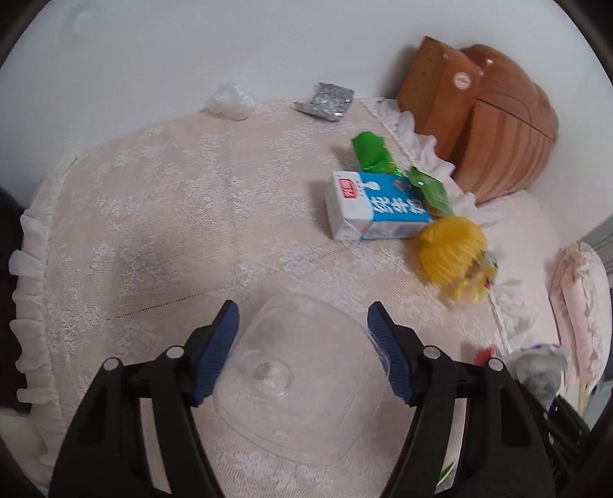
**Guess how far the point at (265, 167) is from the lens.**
~27.8 cm.

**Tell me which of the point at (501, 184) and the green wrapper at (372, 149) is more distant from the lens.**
The point at (501, 184).

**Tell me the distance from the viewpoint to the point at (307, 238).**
~24.4 cm.

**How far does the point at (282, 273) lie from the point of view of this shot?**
~22.4 cm.

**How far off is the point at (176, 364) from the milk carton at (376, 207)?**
~21.0 cm.

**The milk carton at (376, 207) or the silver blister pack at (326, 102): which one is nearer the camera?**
The milk carton.

